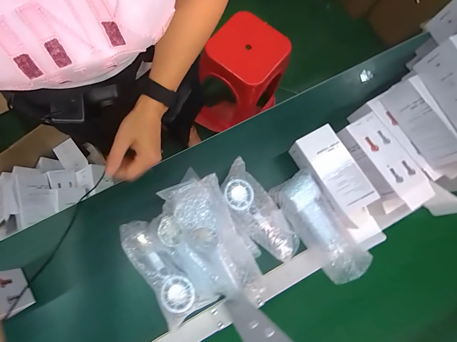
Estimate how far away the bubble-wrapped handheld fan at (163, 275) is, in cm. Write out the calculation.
Edge pixels: (128, 222), (192, 312)
Physical size: about 19.6 cm
Size in pixels = sqrt((192 - 128)^2 + (312 - 222)^2) = 110 px
Focal length: about 260 px
Distance from the camera = focal length * physical size / size in pixels = 260 * 19.6 / 110 = 46.3 cm
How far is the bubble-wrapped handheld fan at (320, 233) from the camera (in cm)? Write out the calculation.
Edge pixels: (285, 181), (359, 277)
Physical size: about 23.0 cm
Size in pixels = sqrt((359 - 285)^2 + (277 - 181)^2) = 121 px
Distance from the camera = focal length * physical size / size in pixels = 260 * 23.0 / 121 = 49.4 cm
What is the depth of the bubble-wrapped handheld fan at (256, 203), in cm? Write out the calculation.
Edge pixels: (229, 169), (293, 256)
Physical size: about 20.6 cm
Size in pixels = sqrt((293 - 229)^2 + (256 - 169)^2) = 108 px
Distance from the camera = focal length * physical size / size in pixels = 260 * 20.6 / 108 = 49.6 cm
